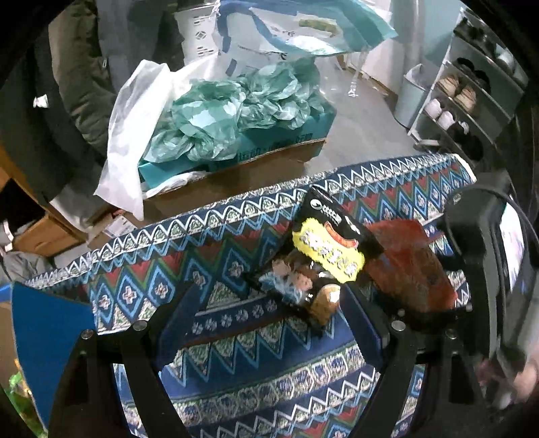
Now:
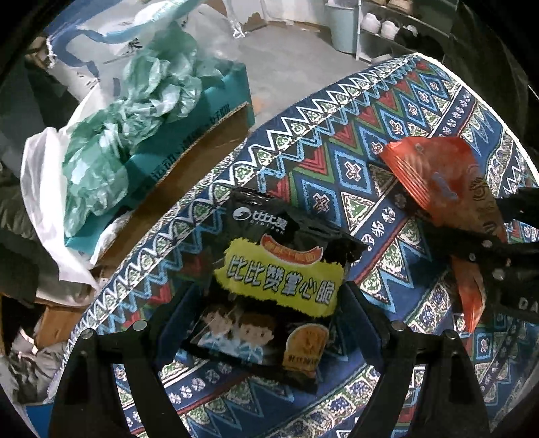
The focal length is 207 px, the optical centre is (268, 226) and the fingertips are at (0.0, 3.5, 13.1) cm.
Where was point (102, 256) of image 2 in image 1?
[160, 194]
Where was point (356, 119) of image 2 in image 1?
[400, 186]
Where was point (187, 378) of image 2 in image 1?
[235, 308]
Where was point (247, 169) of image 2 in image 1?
[335, 186]
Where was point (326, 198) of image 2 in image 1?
[370, 223]
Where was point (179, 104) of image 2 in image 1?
[293, 119]
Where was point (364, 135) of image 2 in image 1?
[400, 198]
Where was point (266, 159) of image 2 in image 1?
[347, 186]
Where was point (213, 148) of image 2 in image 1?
[286, 159]
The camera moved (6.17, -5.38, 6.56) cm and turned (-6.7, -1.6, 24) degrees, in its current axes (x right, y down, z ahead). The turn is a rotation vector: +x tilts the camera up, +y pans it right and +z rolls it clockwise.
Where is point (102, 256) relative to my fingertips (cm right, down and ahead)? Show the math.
In image 1: (160, 194)
Lens distortion: too large to triangulate
Estimated depth: about 21.2 cm
Right of the camera: about -22.6 cm
Down from the camera: about 4.1 cm
Offset = (right, down, depth) - fingertips = (-22.6, 4.1, 21.2) - (0.0, 3.5, 13.1) = (-22.6, 0.6, 8.1) cm
If I closed now, would that point be between the fingertips? no
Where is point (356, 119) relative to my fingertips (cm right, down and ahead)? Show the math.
In image 1: (400, 186)
Lens distortion: too large to triangulate
Estimated depth: about 14.0 cm
Right of the camera: about 7.1 cm
Down from the camera: about -8.7 cm
Offset = (right, down, depth) - fingertips = (7.1, -8.7, 14.0) - (0.0, 3.5, 13.1) = (7.1, -12.2, 0.9) cm
If I closed now, would that point be between the fingertips? no
